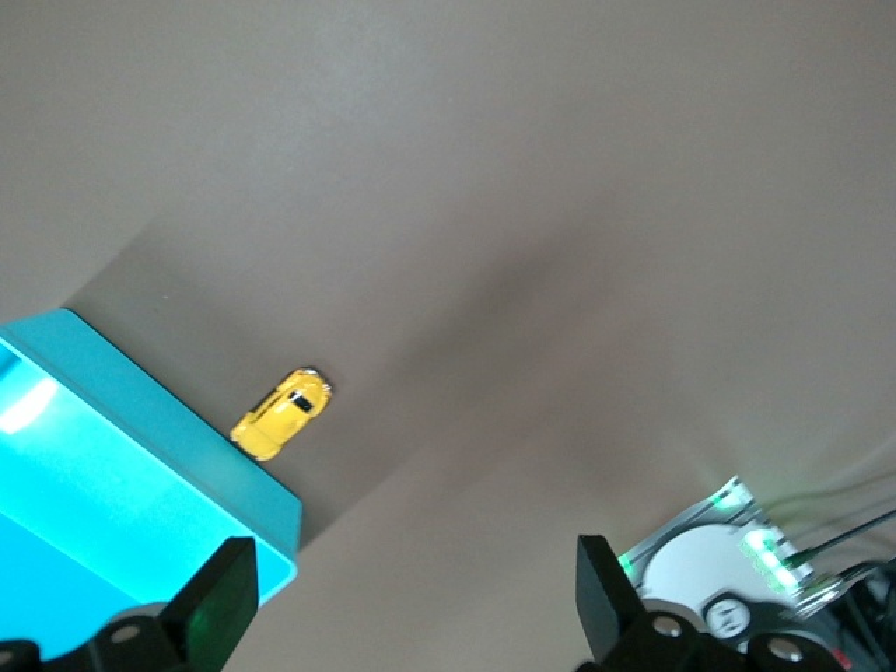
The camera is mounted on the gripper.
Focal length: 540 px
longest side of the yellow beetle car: 4.2 in
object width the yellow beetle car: 1.8 in
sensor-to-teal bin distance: 17.9 in
